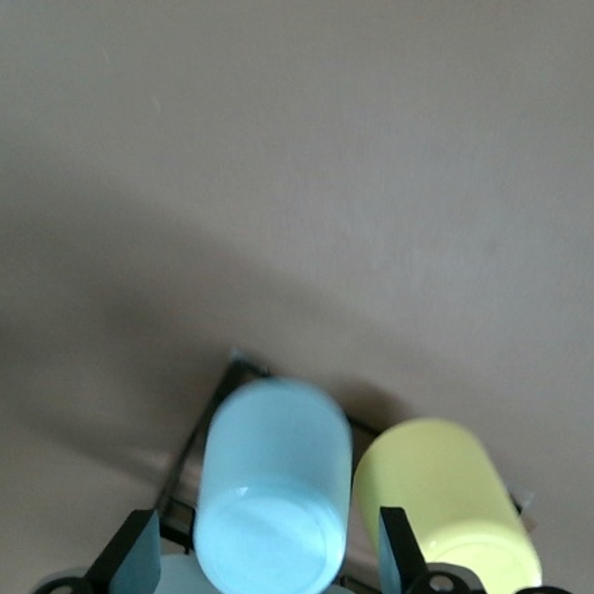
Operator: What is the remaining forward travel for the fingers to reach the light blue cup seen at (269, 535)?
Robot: 3.1 cm
